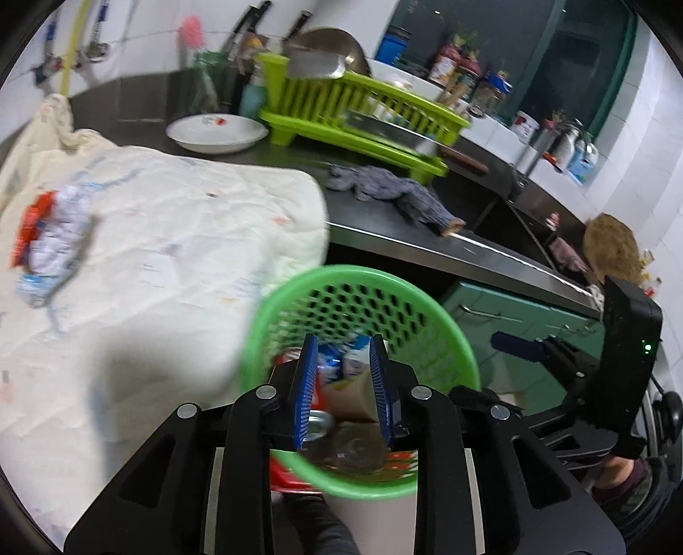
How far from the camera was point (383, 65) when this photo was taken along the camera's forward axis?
1.857ft

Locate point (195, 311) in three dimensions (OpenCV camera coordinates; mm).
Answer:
(-118, 28, 186)

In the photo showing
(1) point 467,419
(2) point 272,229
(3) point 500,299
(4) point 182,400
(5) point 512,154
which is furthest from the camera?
(5) point 512,154

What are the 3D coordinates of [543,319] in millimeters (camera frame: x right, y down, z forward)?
(523, 114, 539)

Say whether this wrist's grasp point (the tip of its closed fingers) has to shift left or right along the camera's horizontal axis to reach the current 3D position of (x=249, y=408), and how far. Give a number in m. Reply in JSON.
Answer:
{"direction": "left", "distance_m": 0.028}

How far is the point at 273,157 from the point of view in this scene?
41.3 centimetres

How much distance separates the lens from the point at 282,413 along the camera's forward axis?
7.2cm

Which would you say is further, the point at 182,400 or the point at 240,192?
the point at 240,192

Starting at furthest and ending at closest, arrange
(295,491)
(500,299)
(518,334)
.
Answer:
(518,334)
(500,299)
(295,491)

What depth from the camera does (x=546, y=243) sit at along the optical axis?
88.6 centimetres

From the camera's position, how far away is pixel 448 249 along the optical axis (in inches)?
15.56

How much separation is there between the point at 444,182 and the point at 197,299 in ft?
2.628

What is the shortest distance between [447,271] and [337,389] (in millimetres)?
247

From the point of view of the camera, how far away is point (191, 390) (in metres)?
0.146

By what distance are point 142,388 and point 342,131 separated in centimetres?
47.9

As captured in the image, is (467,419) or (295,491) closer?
(467,419)

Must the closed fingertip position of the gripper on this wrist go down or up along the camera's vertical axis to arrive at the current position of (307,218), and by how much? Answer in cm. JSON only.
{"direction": "up", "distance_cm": 10.4}

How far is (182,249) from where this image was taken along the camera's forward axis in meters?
0.217

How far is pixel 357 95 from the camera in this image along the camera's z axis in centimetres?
38.5

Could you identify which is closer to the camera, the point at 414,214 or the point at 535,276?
the point at 414,214

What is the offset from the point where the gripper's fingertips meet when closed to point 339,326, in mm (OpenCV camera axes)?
(-7, 43, 267)

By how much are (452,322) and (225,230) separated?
297 millimetres

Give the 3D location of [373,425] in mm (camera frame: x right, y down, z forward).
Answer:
(34, 173, 267)

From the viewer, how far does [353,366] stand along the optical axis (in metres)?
0.354

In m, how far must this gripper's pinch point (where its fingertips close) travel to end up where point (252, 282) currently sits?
0.134

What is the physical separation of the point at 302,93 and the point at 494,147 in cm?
69.7
